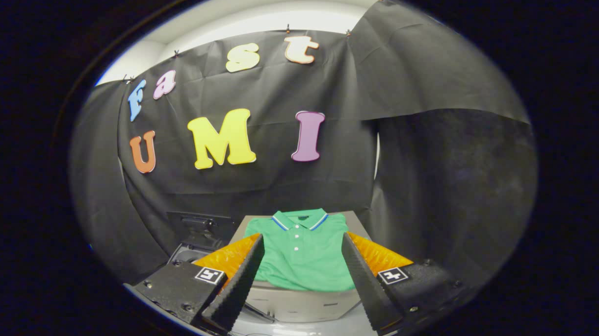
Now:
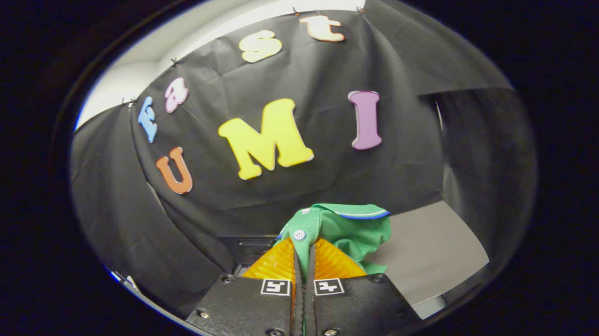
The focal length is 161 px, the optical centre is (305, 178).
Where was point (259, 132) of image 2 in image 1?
[218, 131]
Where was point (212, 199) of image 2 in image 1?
[168, 183]
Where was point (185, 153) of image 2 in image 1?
[156, 136]
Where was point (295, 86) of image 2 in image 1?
[255, 99]
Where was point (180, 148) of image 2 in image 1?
[153, 132]
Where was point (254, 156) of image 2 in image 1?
[209, 151]
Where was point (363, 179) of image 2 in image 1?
[296, 186]
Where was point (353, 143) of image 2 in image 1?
[292, 155]
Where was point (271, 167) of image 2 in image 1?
[221, 162]
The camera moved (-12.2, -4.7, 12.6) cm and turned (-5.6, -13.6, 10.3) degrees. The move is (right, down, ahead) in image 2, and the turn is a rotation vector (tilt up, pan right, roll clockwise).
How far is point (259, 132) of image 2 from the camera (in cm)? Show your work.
In image 1: (218, 131)
Lens distortion: too large to triangulate
Estimated depth: about 65.5 cm
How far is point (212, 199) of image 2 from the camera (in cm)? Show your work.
In image 1: (168, 183)
Lens distortion: too large to triangulate
Estimated depth: about 81.3 cm
